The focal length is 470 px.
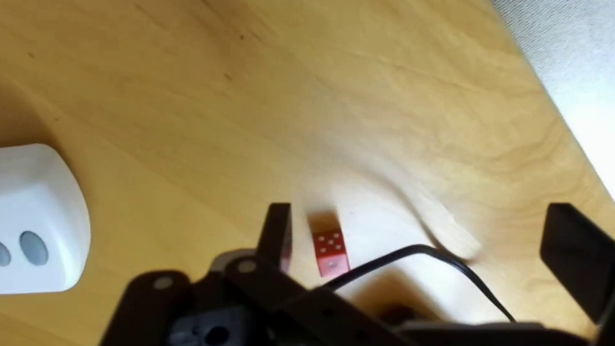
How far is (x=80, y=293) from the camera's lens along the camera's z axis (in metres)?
0.238

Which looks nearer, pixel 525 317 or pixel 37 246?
pixel 37 246

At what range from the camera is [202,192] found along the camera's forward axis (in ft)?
0.676

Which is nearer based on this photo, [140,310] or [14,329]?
[140,310]

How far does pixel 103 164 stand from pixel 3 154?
34 millimetres

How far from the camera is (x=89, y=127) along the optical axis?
7.17 inches

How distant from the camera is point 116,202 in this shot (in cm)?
20.5

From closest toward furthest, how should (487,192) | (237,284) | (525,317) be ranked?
(237,284), (487,192), (525,317)

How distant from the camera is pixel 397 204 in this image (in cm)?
22.1

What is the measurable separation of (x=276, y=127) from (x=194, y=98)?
3.4cm

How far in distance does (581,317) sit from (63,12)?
0.324 meters

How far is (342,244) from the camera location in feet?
0.738

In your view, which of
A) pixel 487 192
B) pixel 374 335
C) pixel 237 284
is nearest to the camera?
pixel 374 335

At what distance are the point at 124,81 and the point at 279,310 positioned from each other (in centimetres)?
11.7

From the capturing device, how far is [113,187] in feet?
0.657

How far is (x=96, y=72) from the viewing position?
6.65 inches

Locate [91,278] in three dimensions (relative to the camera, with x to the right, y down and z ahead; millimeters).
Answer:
(-106, 52, 233)

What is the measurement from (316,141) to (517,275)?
0.498 ft

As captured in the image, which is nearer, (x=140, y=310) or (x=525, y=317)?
(x=140, y=310)

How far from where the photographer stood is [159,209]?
0.688 feet

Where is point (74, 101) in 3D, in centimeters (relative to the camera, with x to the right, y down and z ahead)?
(-8.6, -2.6, 17.5)

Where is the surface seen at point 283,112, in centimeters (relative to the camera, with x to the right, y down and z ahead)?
(-0.9, -2.4, 18.5)
